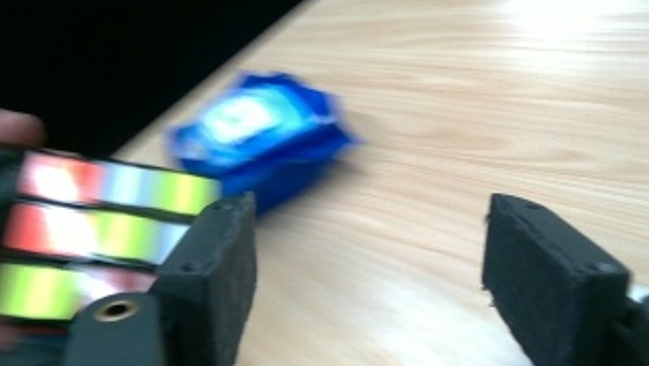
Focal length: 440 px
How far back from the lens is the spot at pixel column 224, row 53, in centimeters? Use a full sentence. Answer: Along the camera's viewing axis, the spot at pixel column 224, row 53 is 125 centimeters out.
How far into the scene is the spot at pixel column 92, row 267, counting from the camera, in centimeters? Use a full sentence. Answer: In camera coordinates, the spot at pixel column 92, row 267 has a depth of 17 centimeters.
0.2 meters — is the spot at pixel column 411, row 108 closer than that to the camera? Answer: no
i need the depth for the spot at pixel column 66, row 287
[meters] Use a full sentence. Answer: The spot at pixel column 66, row 287 is at a depth of 0.17 meters.
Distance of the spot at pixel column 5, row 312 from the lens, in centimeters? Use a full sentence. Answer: Relative to the camera, the spot at pixel column 5, row 312 sits at a depth of 16 centimeters.
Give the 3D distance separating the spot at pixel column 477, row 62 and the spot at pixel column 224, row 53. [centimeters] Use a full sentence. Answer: Taking depth into account, the spot at pixel column 477, row 62 and the spot at pixel column 224, row 53 are 99 centimeters apart.
